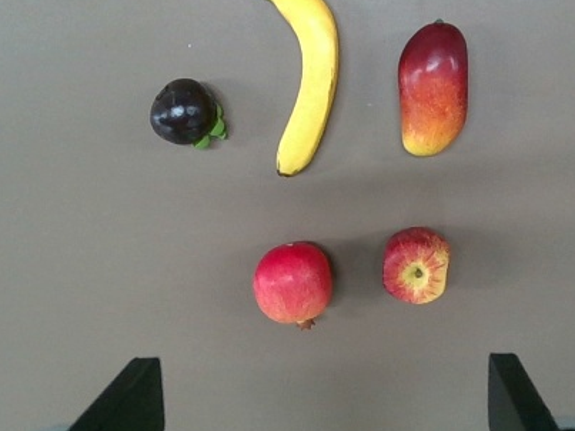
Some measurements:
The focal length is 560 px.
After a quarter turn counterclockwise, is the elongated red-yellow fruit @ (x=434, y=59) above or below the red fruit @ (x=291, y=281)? Above.
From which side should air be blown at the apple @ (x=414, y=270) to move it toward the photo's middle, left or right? Right.
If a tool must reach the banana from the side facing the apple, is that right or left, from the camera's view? Right.
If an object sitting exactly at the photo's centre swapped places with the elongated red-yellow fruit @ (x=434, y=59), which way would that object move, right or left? Right.
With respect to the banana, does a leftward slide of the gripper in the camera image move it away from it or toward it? Toward it.
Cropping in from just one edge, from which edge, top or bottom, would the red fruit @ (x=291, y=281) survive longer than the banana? Top.
